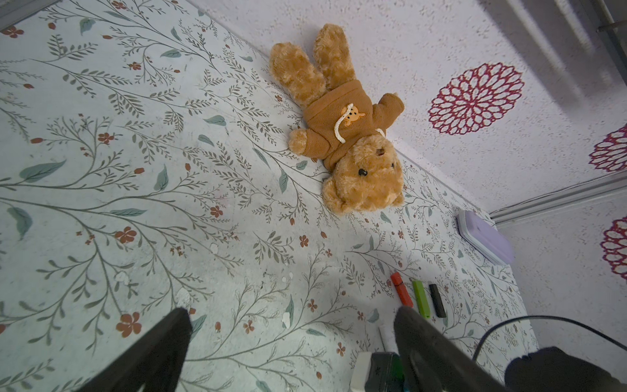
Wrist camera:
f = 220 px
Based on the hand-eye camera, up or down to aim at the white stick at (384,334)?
Down.
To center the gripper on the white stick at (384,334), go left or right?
Right.
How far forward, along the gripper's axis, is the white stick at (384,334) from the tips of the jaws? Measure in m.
0.138 m.
